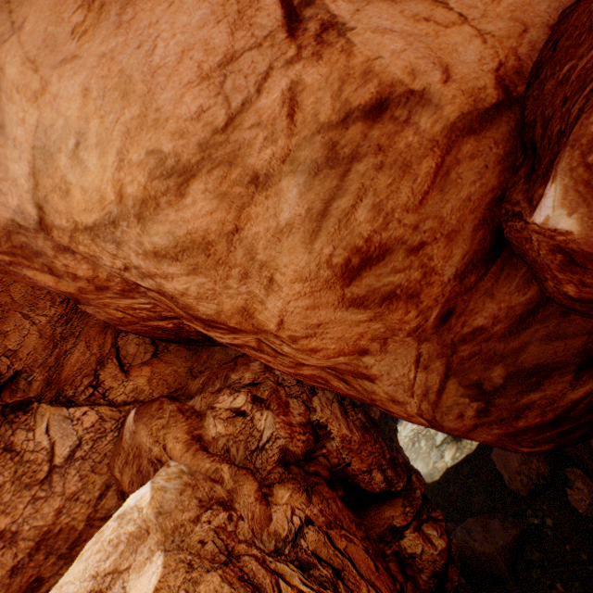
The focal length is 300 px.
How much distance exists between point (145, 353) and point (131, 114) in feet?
48.2

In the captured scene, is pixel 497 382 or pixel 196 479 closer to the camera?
pixel 497 382

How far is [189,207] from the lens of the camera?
580 cm

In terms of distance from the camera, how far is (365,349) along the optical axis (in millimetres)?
7727

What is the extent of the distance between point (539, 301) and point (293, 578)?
9671 mm

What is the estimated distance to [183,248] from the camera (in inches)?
246

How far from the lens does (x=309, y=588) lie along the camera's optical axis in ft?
26.5

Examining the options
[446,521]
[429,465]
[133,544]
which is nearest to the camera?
[133,544]

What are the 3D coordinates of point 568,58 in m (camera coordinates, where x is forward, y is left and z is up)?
(4.57, -4.19, 3.66)

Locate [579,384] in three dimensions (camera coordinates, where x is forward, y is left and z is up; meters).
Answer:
(7.13, -6.81, -2.13)

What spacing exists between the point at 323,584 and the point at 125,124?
12312mm

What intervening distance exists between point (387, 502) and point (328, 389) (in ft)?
18.0

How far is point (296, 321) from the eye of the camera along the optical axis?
702 centimetres

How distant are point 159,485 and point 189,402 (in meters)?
4.16

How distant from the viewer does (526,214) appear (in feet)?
17.4

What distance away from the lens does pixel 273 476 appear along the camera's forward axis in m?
11.2

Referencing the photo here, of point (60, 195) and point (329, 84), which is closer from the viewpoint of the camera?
point (329, 84)

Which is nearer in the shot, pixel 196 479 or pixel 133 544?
pixel 133 544

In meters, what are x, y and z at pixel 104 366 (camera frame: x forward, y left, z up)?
(16.17, 10.49, -3.82)

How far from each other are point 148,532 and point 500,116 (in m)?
13.5

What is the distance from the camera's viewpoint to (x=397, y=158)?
5.53m

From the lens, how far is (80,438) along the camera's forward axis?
1350 centimetres

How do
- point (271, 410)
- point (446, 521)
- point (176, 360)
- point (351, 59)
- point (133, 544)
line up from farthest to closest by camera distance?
point (446, 521), point (176, 360), point (271, 410), point (133, 544), point (351, 59)
